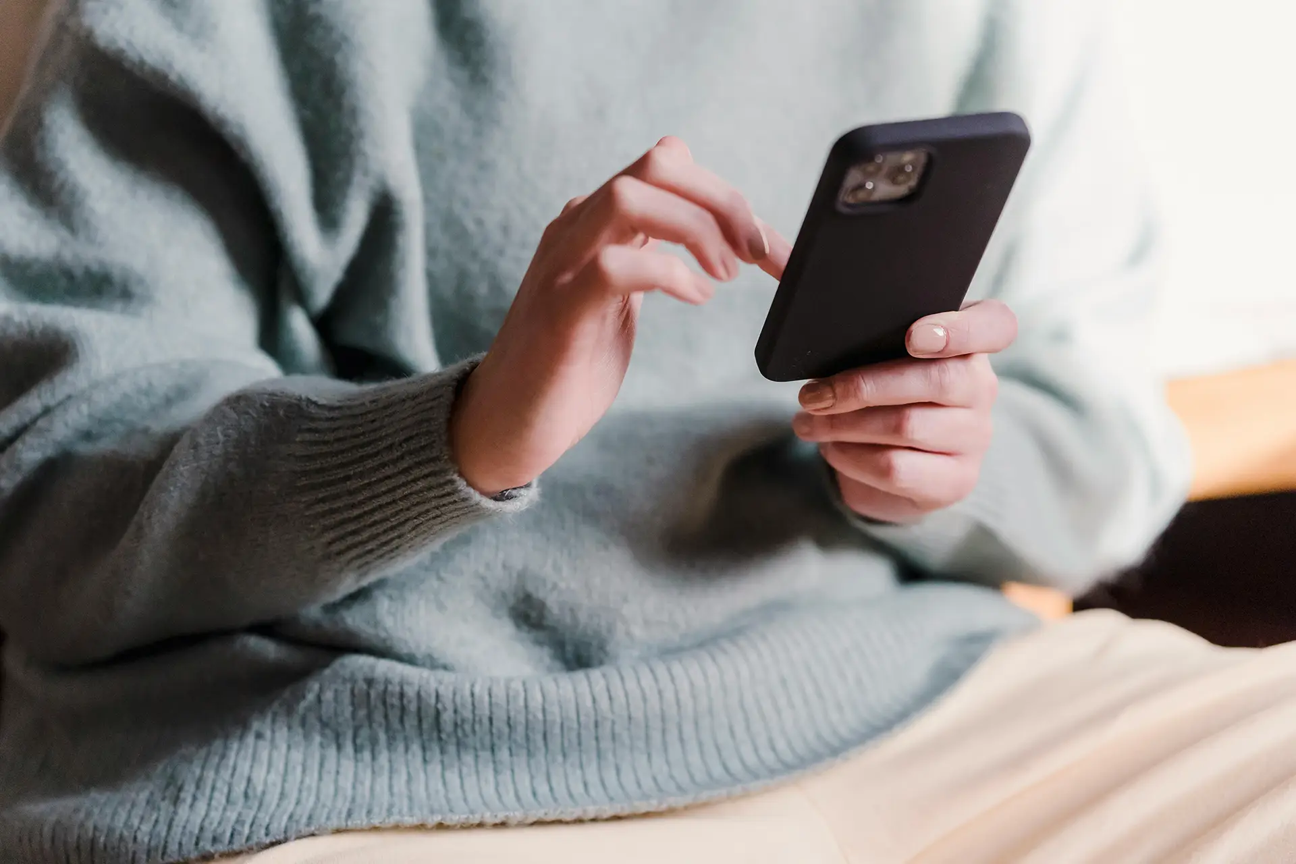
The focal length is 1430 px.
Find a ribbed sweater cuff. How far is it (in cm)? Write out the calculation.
Pixel: (387, 470)
Endpoints: (298, 499), (532, 486)
Apparent size = sqrt((532 - 298)^2 + (499 - 486)^2) = 234 px
Real size ≈ 10.2 cm
Distance from the camera = focal length * real size / apparent size = 1430 * 10.2 / 234 = 62.3 cm
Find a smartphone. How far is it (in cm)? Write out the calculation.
Pixel: (888, 239)
Endpoints: (771, 380), (997, 113)
Apparent size = sqrt((997 - 771)^2 + (380 - 113)^2) = 350 px
Real size ≈ 14.2 cm
Distance from the camera = focal length * real size / apparent size = 1430 * 14.2 / 350 = 58.0 cm
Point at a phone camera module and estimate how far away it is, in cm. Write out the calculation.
Pixel: (883, 177)
Endpoints: (838, 197), (928, 158)
Apparent size = sqrt((928 - 838)^2 + (197 - 158)^2) = 98 px
Real size ≈ 3.8 cm
Distance from the camera = focal length * real size / apparent size = 1430 * 3.8 / 98 = 55.4 cm
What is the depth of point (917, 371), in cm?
64.6
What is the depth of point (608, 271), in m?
0.543
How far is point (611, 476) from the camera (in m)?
0.762
